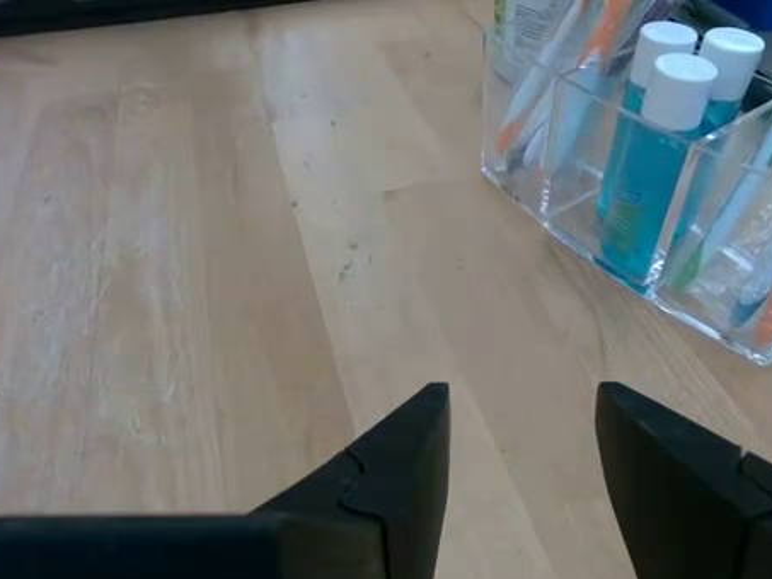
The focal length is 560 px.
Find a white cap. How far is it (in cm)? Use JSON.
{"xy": [733, 48], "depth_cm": 20.9}
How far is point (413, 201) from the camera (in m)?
0.302
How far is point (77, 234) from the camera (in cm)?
28.1
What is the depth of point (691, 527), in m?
0.070
